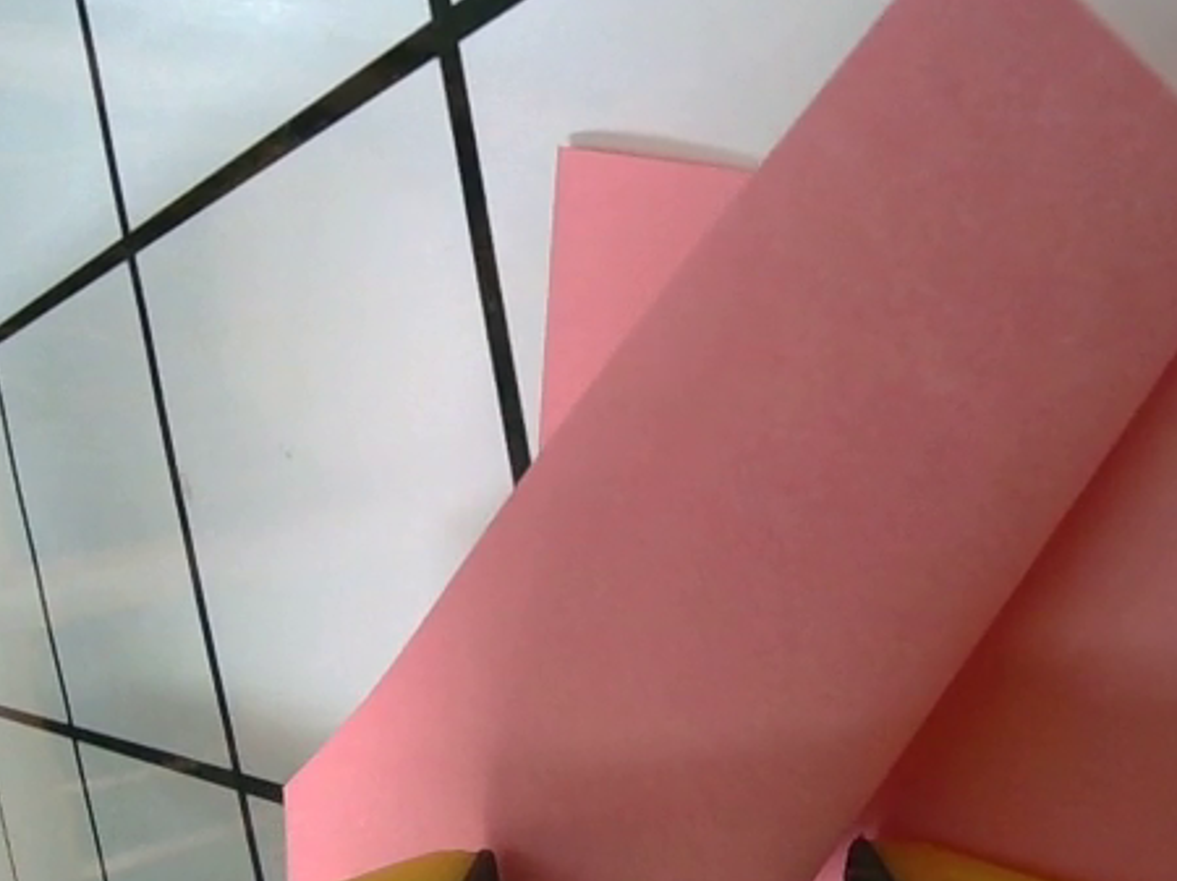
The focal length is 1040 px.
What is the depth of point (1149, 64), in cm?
6.7
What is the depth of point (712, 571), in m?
0.080
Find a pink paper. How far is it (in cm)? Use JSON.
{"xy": [686, 652], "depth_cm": 8.2}
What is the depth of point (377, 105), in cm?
12.5
